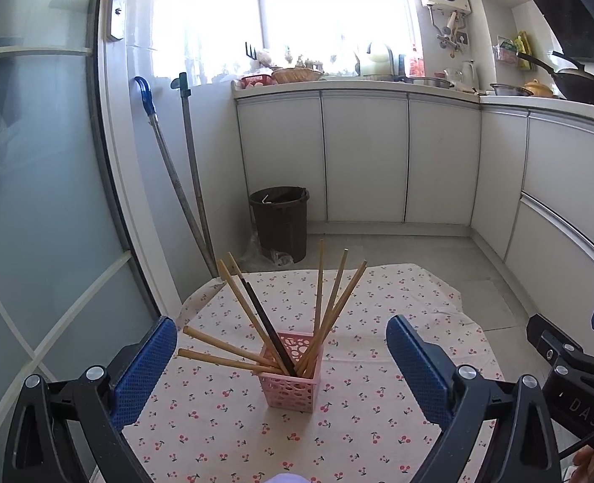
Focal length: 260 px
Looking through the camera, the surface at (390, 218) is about 1.257 metres away.
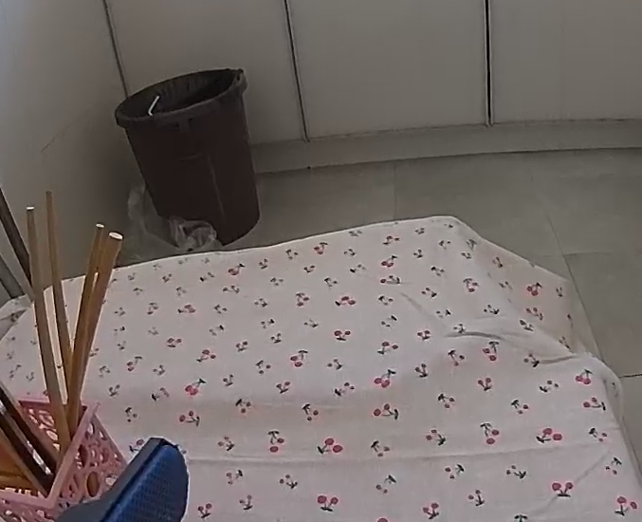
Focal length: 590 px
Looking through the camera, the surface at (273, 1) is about 1.105 metres away.
